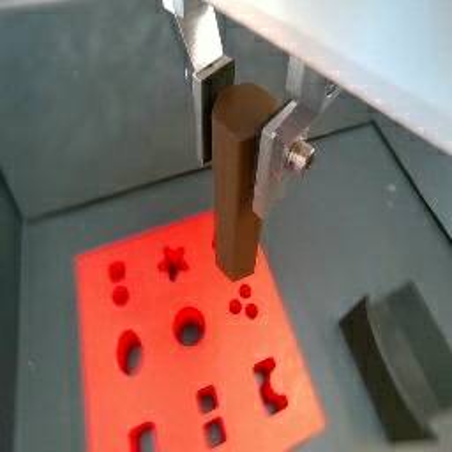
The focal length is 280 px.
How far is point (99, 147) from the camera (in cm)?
41.9
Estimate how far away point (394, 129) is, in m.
0.54
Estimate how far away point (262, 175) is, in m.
0.12
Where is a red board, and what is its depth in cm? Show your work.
Position in the image: (147, 301)
Edge pixels: (81, 343), (291, 329)
Apparent span = √((291 − 81)² + (343 − 329)²) = 210 px
Real span ≈ 23.8 cm
Depth = focal length × real span ÷ apparent span = 280 × 23.8 ÷ 210 = 31.7 cm
